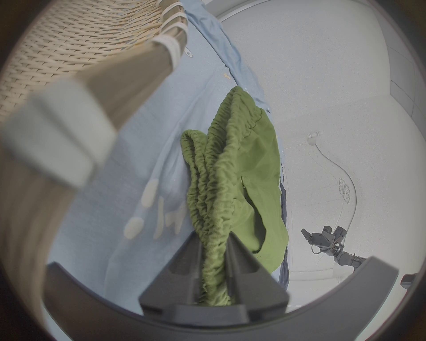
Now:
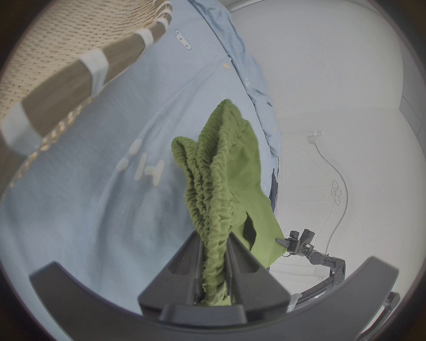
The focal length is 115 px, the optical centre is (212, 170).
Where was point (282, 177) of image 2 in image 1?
[288, 183]
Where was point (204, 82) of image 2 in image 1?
[212, 93]
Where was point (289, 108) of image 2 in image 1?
[284, 113]
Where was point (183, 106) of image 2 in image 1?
[198, 122]
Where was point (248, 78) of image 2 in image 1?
[247, 87]
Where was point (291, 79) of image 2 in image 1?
[283, 84]
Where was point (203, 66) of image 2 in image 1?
[209, 75]
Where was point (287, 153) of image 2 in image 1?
[290, 158]
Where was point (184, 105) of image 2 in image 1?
[199, 120]
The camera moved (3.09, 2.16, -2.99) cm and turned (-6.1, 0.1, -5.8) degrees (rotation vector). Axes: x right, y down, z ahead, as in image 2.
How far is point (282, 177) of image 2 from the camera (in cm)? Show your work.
In image 1: (288, 183)
Lens distortion: too large to triangulate
Estimated depth ≈ 103.8 cm
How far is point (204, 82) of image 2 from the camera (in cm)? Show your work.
In image 1: (212, 93)
Lens distortion: too large to triangulate
Estimated depth ≈ 18.7 cm
